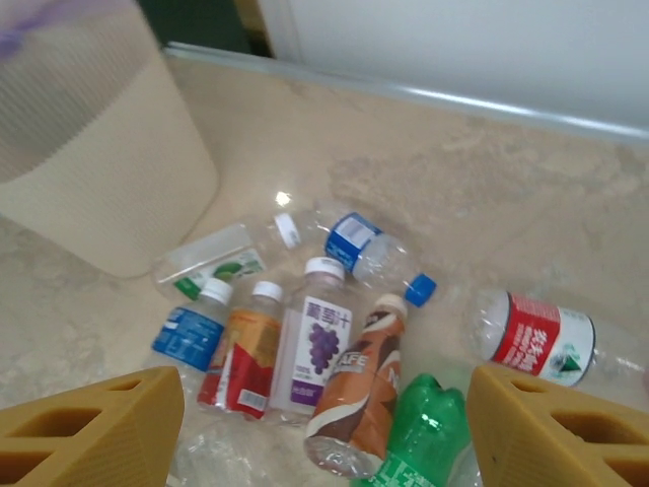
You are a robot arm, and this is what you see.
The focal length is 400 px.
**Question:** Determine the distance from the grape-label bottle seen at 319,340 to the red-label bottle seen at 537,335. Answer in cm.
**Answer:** 17.8

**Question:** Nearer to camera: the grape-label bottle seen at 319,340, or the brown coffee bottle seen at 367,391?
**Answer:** brown coffee bottle

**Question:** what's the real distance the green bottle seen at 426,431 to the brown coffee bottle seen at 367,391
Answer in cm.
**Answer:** 5.8

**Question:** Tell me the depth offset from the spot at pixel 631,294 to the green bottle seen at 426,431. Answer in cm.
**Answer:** -7.4

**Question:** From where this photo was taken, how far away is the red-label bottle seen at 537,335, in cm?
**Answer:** 30.9

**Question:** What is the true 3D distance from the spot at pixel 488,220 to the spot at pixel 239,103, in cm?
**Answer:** 41.5

